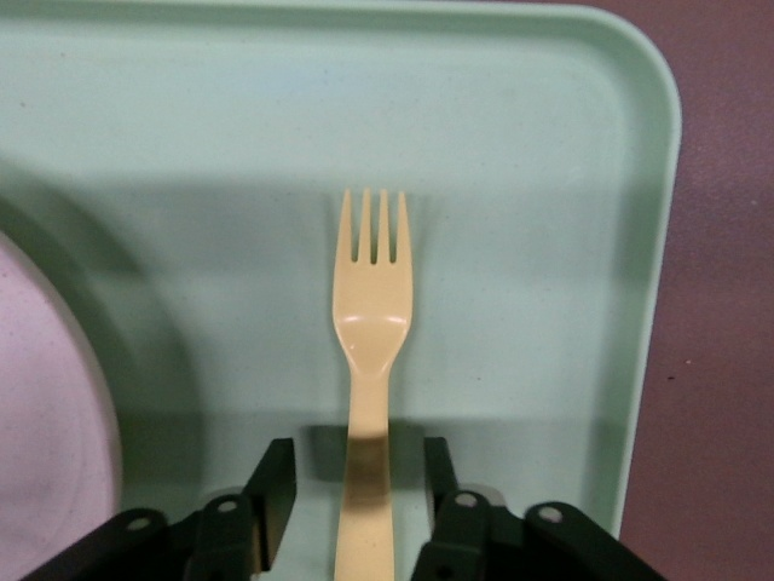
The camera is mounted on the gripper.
how far left or right do the fingers have to go to be in line with the fork
=> Right 0.5 centimeters.
how far left or right do the fingers have to go to be in line with the tray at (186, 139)
1) right 5.3 centimeters
2) left 5.3 centimeters
=> 2
How far is the tray from where the picture was taken?
1) 26.7 centimeters
2) 49.1 centimeters
3) 90.2 centimeters
4) 14.5 centimeters
=> 4
